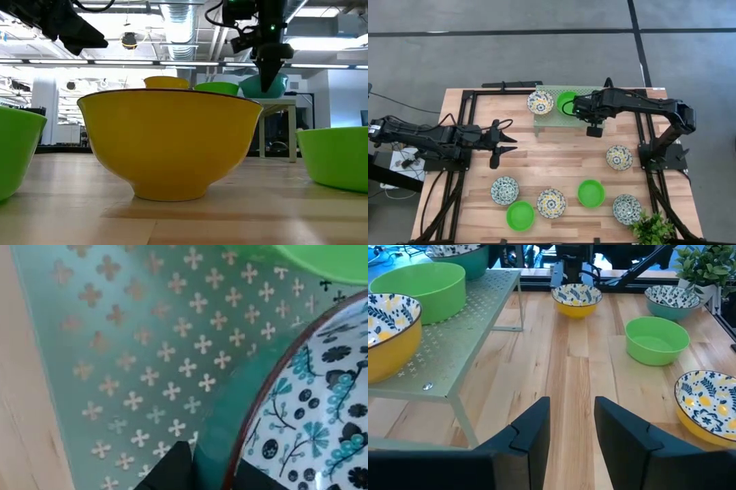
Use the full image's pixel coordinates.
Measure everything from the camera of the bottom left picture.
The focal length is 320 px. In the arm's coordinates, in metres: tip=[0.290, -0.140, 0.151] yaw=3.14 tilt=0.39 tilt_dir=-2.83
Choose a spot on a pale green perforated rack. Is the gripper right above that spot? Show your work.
Pale green perforated rack: pixel (137, 347)
Spot straight below the gripper: (106, 378)
Gap right in the image ≈ 0.026 m
Gap up in the image ≈ 0.024 m
Image right, in the arm's axes = (cos(yaw), sin(yaw)) = (cos(3.14), sin(3.14)) = (-1.000, 0.002)
Image up, in the arm's axes = (-sin(yaw), cos(yaw)) = (-0.002, -1.000)
Move = gap right * image right + gap up * image up = 0.026 * (-1.000, 0.002) + 0.024 * (-0.002, -1.000) = (-0.026, -0.024) m
Goal = tip + move = (0.290, -0.140) + (-0.026, -0.024) = (0.264, -0.164) m
Distance to move = sqrt((-0.026)^2 + (-0.024)^2) = 0.035 m
Lined up (within 0.02 m)? 0.035 >= 0.02, so no
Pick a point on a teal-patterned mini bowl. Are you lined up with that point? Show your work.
Teal-patterned mini bowl: pixel (364, 407)
Spot straight below the gripper: (106, 378)
Gap right in the image ≈ 0.095 m
Gap up in the image ≈ 0.004 m
Image right, in the arm's axes = (cos(yaw), sin(yaw)) = (cos(3.14), sin(3.14)) = (-1.000, 0.002)
Image up, in the arm's axes = (-sin(yaw), cos(yaw)) = (-0.002, -1.000)
Move = gap right * image right + gap up * image up = 0.095 * (-1.000, 0.002) + 0.004 * (-0.002, -1.000) = (-0.095, -0.004) m
Goal = tip + move = (0.290, -0.140) + (-0.095, -0.004) = (0.195, -0.144) m
Distance to move = sqrt((-0.095)^2 + (-0.004)^2) = 0.095 m
Lined up (within 0.02 m)? 0.095 >= 0.02, so no
